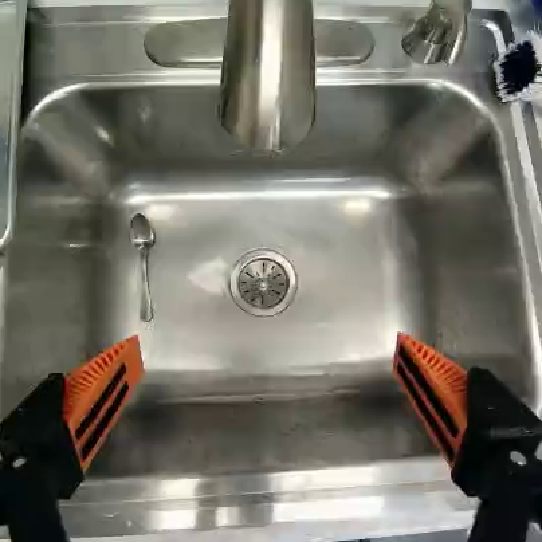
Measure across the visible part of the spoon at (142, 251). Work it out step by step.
Physical size ≈ 17.6 cm
Endpoints: (142, 213), (142, 321)
Size in pixels = 321 − 213 = 108 px
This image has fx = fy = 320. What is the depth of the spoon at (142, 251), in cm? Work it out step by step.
Depth = focal length × physical size ÷ size in pixels = 320 × 17.6 ÷ 108 = 52.1 cm
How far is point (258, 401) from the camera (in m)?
0.479
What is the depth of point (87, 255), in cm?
46.0
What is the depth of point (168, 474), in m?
0.301
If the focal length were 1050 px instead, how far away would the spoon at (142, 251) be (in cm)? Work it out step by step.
Depth = focal length × physical size ÷ size in pixels = 1050 × 17.6 ÷ 108 = 171.1 cm
